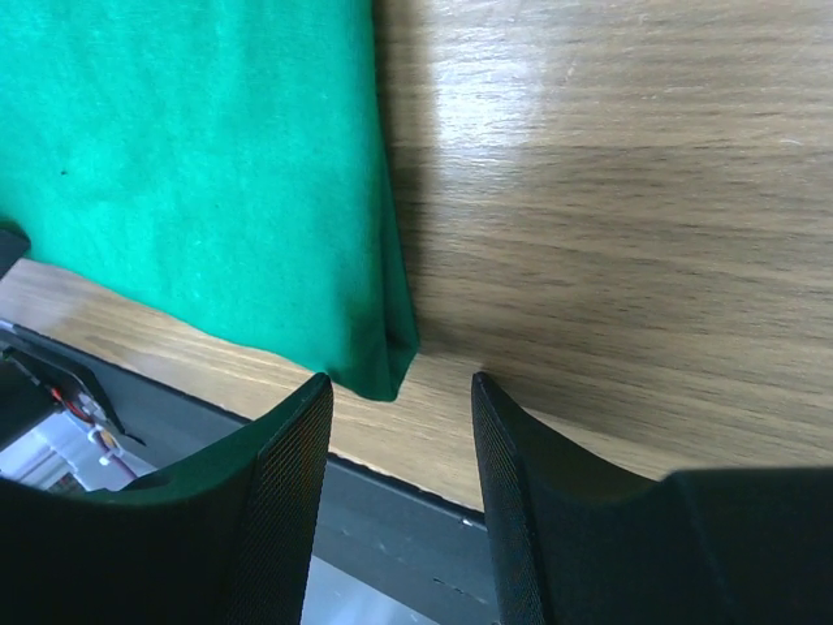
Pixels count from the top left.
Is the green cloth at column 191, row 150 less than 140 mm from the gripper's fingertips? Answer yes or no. yes
